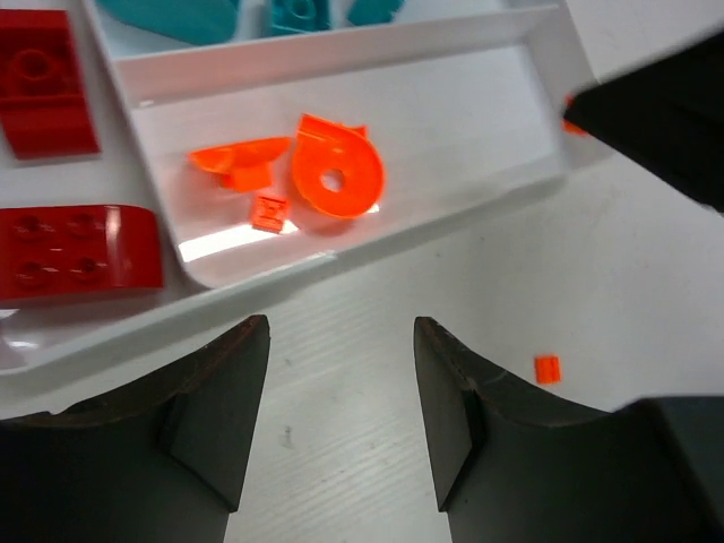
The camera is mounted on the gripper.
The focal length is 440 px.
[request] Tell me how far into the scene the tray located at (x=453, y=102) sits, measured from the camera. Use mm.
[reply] 272 mm
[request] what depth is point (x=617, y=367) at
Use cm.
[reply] 29.3 cm
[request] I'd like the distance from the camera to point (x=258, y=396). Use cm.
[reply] 13.7 cm
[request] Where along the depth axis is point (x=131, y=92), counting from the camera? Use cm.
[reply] 19.4 cm
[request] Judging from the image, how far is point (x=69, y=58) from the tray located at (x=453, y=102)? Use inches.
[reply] 7.8 in
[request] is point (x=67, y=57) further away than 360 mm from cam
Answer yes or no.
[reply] no
